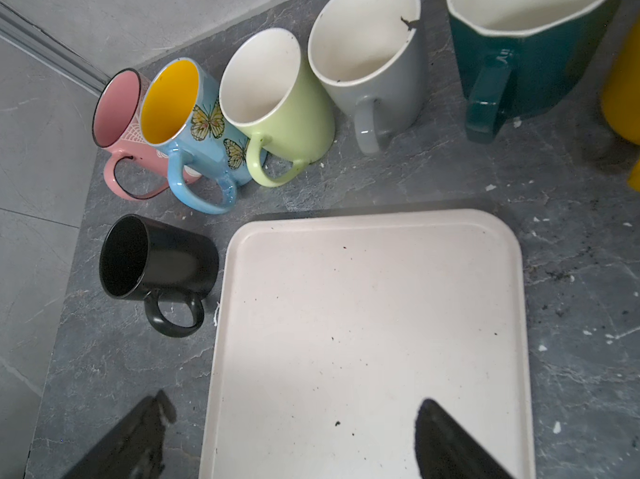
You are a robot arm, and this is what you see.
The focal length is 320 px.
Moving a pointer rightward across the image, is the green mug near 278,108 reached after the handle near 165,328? Yes
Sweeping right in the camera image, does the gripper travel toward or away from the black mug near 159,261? Away from
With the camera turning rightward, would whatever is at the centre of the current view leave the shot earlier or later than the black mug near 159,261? Later
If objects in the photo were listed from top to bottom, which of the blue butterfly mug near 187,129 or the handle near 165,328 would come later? The handle
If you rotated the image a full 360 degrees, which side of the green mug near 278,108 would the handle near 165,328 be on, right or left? Left
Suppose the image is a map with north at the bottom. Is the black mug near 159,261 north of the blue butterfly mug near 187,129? Yes
